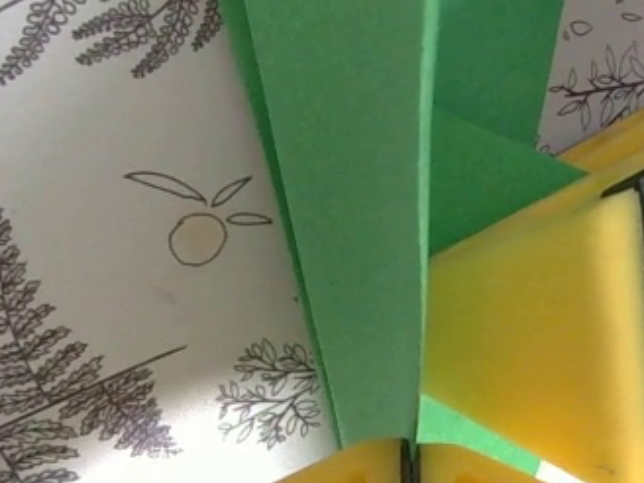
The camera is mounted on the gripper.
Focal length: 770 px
What's the depth to the point at 625,6?
[A] 6.9 centimeters
[B] 30.6 centimeters
[C] 14.6 centimeters
Answer: C
Need the closer of the point at 558,2 and the point at 38,12 to the camera.
[A] the point at 38,12
[B] the point at 558,2
Answer: A
Find which of the point at 629,183 and the point at 264,40 lies farther from the camera.
[A] the point at 264,40
[B] the point at 629,183
Answer: A
Give me the range from the camera to the point at 95,110.
[A] 7.3 centimeters
[B] 15.8 centimeters
[C] 10.7 centimeters
[D] 4.9 centimeters
Answer: C
What's the range from the camera to the point at 38,42?
[A] 21.2 centimeters
[B] 10.3 centimeters
Answer: B
